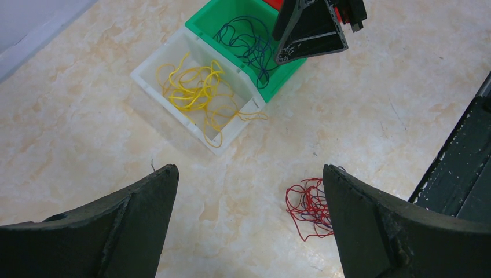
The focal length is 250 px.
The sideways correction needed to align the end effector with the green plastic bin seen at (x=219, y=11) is fifty-five millimetres to the left.
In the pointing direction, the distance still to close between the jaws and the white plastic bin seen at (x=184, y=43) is three hundred nine millimetres.
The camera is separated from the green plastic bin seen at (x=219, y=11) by four hundred forty millimetres.
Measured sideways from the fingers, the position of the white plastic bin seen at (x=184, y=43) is one hundred eight millimetres to the left.
